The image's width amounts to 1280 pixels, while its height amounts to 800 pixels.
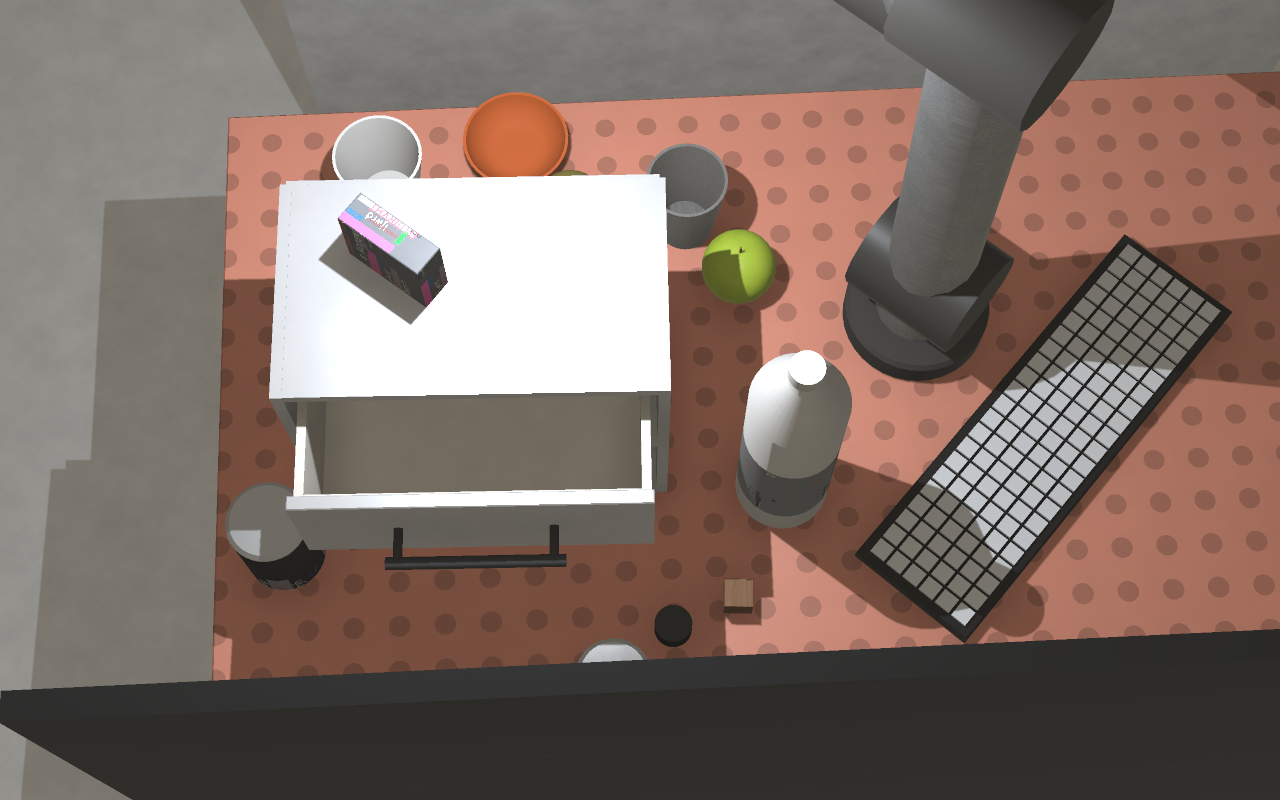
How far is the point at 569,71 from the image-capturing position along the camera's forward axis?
2590 mm

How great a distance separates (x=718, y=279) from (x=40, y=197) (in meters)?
1.434

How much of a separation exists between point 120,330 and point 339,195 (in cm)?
127.7

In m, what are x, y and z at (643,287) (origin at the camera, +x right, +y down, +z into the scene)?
(0.003, -0.094, 1.588)

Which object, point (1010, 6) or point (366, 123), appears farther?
point (366, 123)

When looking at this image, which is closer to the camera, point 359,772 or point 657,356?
point 359,772

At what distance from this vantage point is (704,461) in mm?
1826

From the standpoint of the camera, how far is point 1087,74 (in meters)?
2.667

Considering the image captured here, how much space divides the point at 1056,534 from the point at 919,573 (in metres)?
0.142

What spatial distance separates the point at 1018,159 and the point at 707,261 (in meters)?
0.353

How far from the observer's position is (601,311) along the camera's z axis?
1581 mm

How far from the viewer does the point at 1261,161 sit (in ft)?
6.353

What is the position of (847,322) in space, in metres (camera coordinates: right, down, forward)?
(0.203, -0.076, 1.849)

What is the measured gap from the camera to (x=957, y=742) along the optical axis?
1.430 metres

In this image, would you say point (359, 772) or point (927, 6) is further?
point (359, 772)

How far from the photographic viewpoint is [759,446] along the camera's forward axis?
1.622 meters

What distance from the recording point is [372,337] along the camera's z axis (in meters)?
1.573
